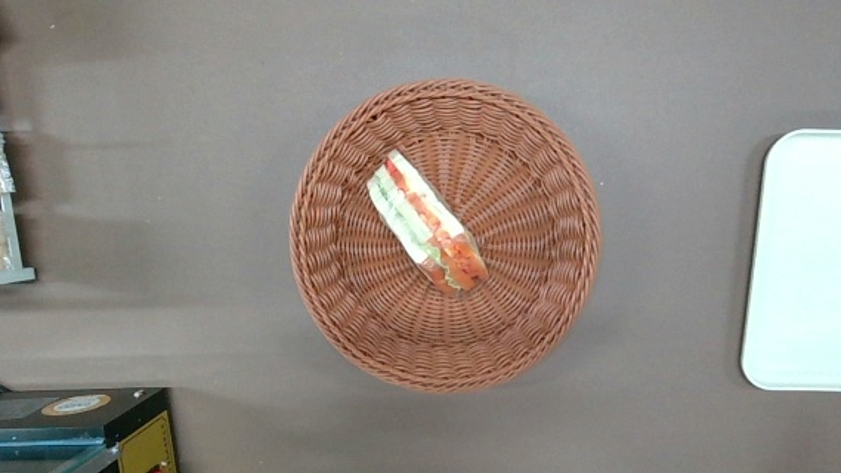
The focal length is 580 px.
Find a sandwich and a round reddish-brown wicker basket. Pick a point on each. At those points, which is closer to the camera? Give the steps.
Sandwich: pixel (426, 222), depth: about 47.9 cm
Round reddish-brown wicker basket: pixel (547, 311), depth: about 57.5 cm
Compare the depths: 47.9 < 57.5
Answer: sandwich
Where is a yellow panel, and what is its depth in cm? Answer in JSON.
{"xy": [150, 466], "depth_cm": 58.7}
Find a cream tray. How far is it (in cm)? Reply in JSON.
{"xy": [837, 257], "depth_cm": 58.2}
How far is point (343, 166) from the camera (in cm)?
55.0
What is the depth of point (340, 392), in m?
0.631
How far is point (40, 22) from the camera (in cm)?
56.5
